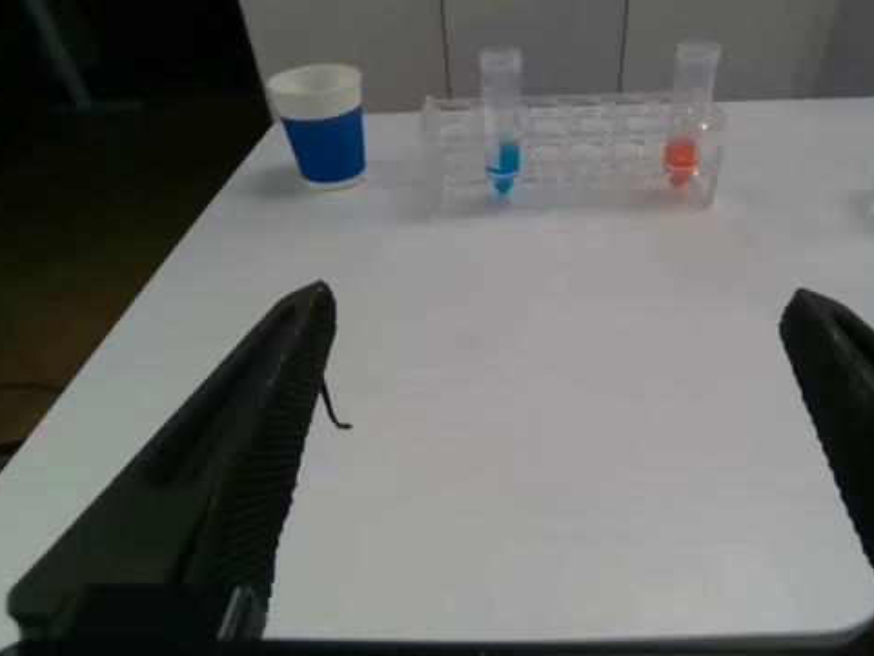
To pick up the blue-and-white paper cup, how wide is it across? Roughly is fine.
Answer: ~0.06 m
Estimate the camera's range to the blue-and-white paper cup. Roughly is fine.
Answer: ~0.50 m
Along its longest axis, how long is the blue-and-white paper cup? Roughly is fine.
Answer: ~0.11 m
